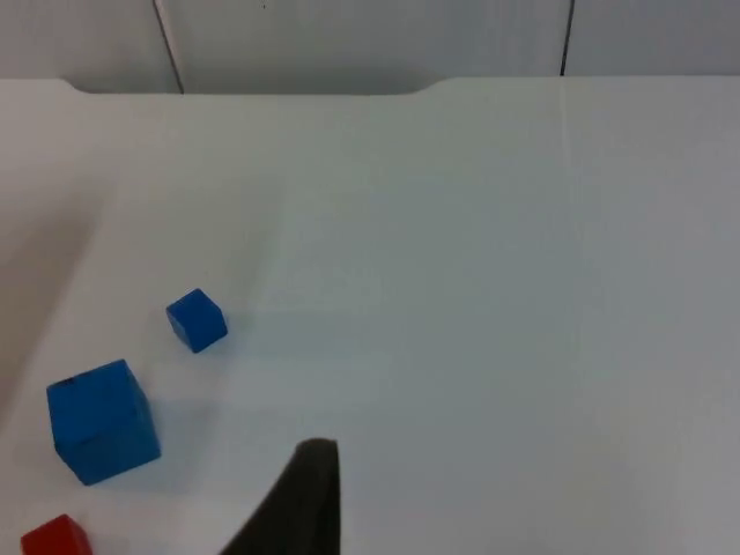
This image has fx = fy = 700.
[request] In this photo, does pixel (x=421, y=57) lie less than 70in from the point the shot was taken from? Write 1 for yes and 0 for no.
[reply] 1
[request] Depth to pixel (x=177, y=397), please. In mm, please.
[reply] 493mm
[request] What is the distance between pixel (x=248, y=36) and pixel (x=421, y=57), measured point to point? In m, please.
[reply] 0.175m
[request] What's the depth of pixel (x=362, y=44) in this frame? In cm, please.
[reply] 70.8cm
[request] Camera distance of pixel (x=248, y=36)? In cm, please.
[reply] 71.3cm
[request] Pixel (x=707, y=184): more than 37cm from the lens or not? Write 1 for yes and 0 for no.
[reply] 1
